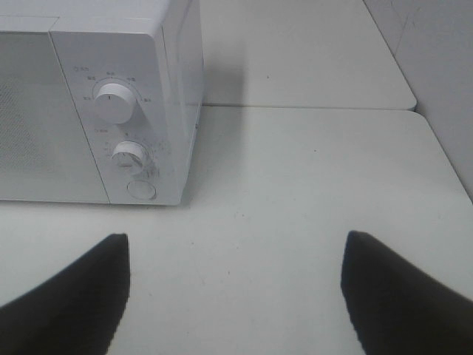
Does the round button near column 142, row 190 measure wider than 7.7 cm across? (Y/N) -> N
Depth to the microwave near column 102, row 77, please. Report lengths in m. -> 0.354 m
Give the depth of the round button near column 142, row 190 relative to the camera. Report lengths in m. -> 0.466 m
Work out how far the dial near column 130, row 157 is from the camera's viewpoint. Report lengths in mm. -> 403 mm
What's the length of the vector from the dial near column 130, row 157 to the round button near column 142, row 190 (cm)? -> 7.6 cm
